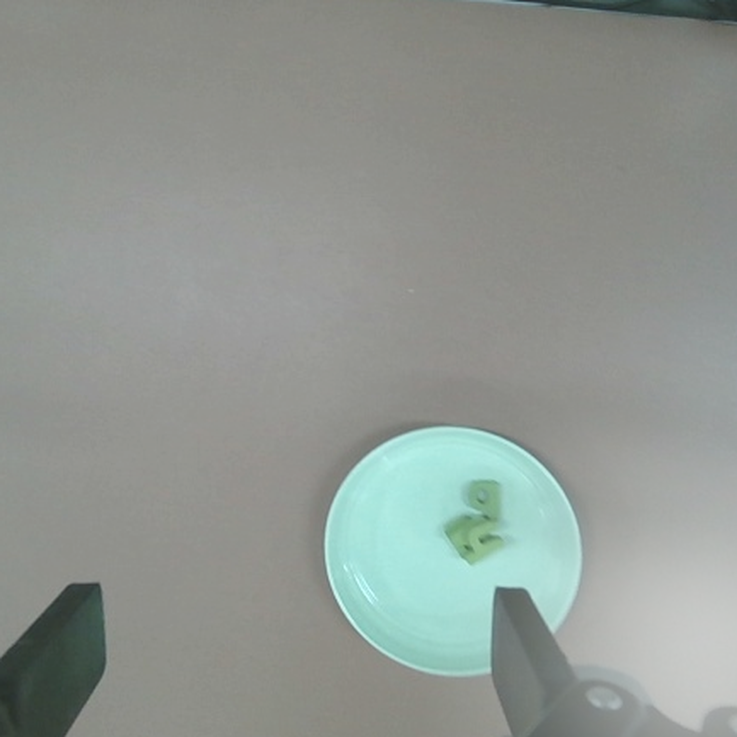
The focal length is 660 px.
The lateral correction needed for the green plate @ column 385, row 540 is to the right.
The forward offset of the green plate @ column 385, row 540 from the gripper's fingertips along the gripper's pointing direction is 378 mm.
